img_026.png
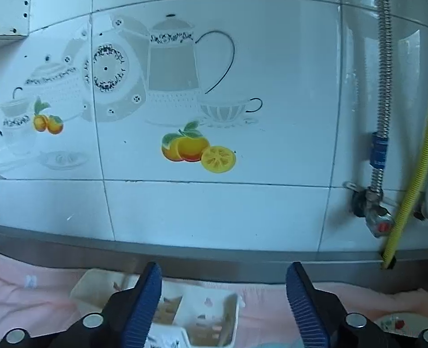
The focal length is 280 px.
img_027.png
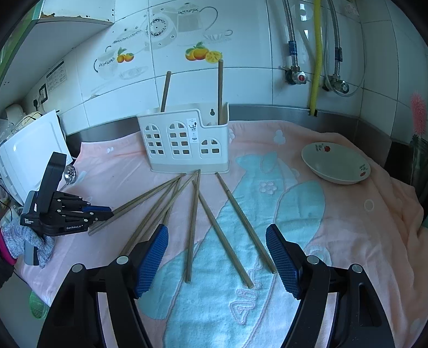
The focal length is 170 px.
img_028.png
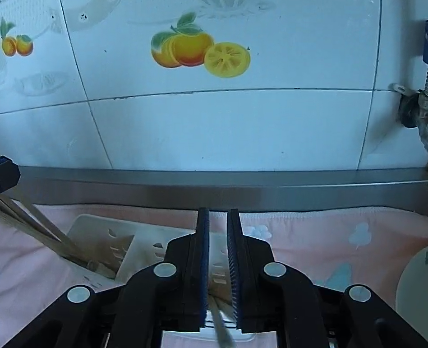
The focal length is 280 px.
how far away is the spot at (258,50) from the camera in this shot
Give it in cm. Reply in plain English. Close to 24.2 cm.
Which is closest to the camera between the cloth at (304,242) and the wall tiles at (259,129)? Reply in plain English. The wall tiles is the nearer one.
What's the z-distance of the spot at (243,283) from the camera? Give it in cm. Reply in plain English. Estimated at 7.9 cm.
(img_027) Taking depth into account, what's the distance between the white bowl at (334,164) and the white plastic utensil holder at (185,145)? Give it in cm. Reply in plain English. That's roughly 35.6 cm.
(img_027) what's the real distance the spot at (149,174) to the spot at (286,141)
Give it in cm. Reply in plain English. They're about 37.2 cm apart.
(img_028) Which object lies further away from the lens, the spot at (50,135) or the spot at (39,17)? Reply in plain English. The spot at (50,135), I'd say.
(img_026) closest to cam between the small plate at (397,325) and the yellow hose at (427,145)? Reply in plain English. It's the yellow hose.
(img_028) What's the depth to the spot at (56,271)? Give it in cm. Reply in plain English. Roughly 37.2 cm.
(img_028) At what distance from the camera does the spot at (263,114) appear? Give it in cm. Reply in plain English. It's 28.7 cm away.
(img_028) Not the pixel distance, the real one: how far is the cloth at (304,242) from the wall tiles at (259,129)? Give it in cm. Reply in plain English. Close to 16.3 cm.
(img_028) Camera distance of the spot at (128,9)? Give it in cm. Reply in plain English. The depth is 22.8 cm.
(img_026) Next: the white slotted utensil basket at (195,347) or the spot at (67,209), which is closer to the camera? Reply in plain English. The white slotted utensil basket at (195,347), by the look of it.
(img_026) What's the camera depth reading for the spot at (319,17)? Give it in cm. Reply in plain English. Approximately 28.5 cm.
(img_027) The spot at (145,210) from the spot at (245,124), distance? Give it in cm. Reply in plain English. It's about 32.6 cm.
